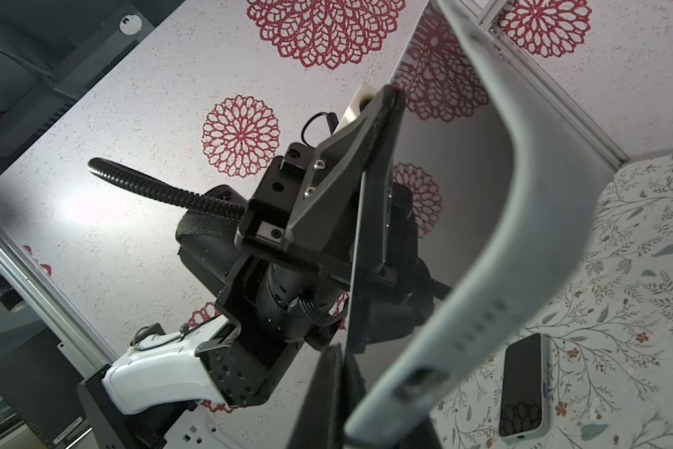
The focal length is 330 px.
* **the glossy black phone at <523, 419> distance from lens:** 0.44 m.
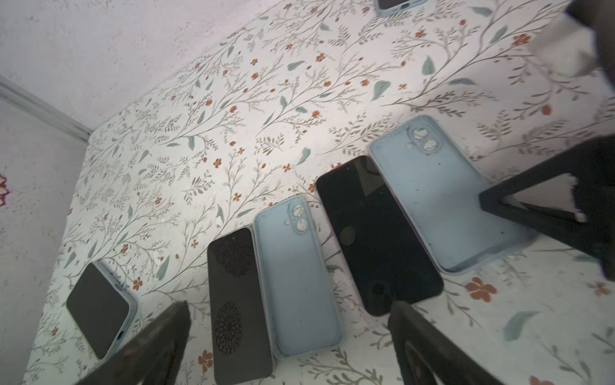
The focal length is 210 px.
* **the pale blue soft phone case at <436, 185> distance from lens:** 0.22 m.
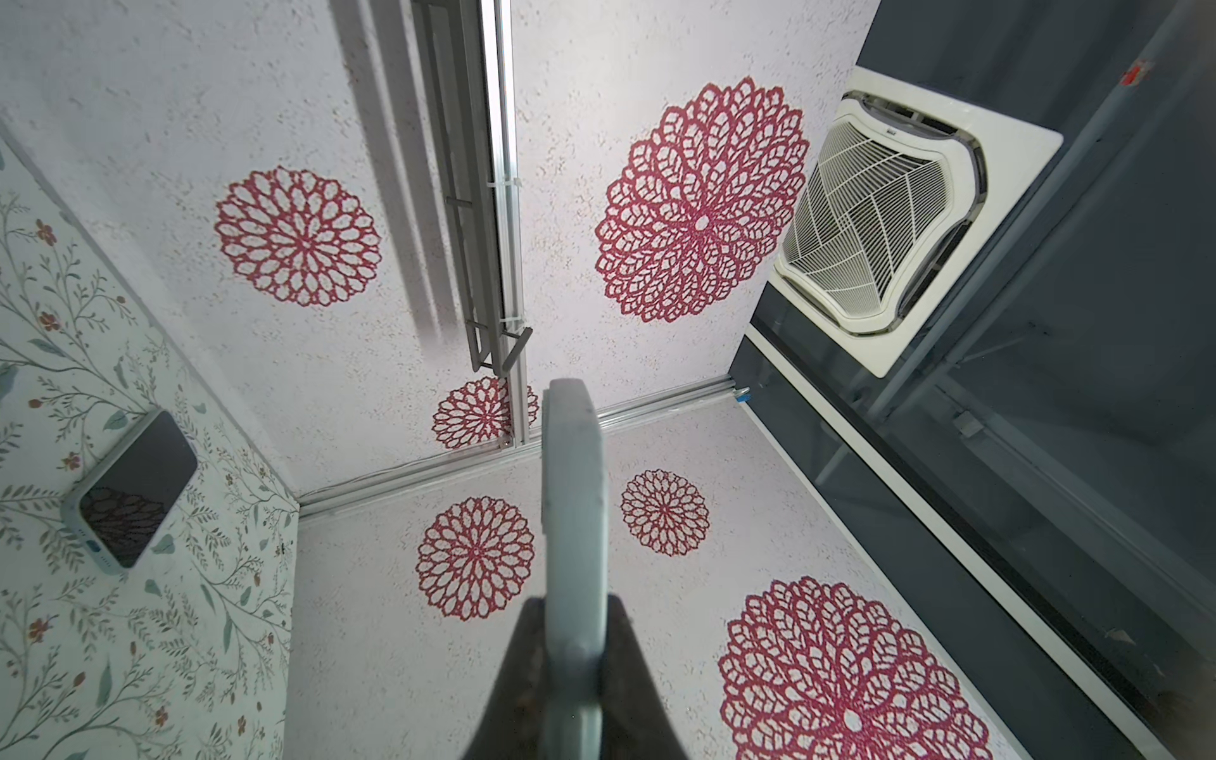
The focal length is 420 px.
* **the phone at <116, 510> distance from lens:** 0.35 m.
